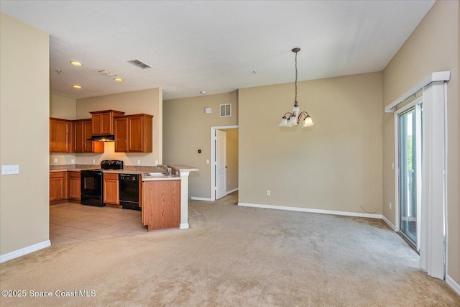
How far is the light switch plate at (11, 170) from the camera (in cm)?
275.8
